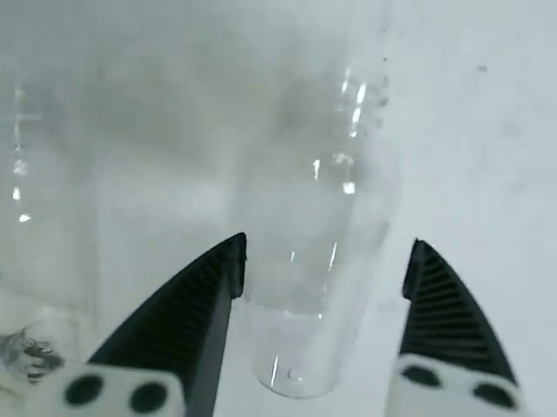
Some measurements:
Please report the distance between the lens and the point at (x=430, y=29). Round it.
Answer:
0.12 meters
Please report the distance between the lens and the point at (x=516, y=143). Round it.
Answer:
0.13 meters
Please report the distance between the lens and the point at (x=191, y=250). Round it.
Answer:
0.16 meters
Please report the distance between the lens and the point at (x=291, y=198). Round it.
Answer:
0.15 meters
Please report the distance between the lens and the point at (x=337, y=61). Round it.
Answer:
0.13 meters
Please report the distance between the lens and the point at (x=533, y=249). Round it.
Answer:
0.15 meters
